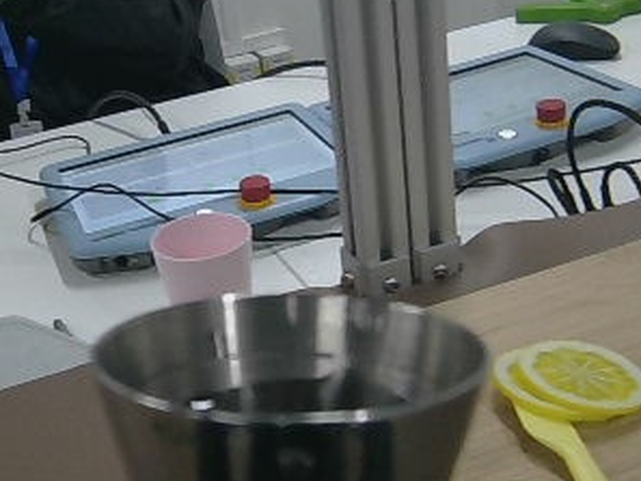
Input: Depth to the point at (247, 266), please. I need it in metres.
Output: Around 0.744 m
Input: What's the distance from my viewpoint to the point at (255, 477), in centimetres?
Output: Around 10.5 cm
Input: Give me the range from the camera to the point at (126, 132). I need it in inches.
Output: Around 46.8 in
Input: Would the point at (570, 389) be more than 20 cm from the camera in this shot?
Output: Yes
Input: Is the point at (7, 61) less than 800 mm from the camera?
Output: No
